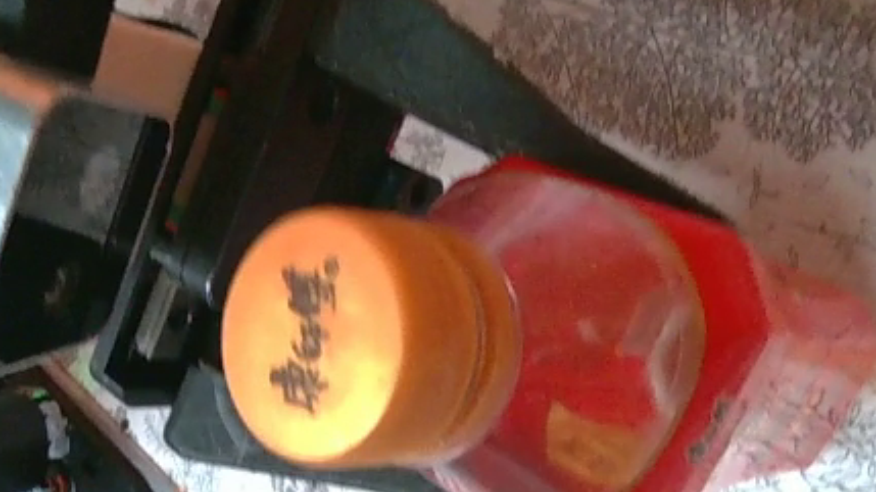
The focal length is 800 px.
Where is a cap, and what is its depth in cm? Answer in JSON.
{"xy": [372, 325], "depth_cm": 8.0}
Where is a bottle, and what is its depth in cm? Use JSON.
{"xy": [562, 346], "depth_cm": 10.9}
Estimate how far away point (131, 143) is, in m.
0.120
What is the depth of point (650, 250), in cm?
11.1
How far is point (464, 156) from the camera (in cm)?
33.1
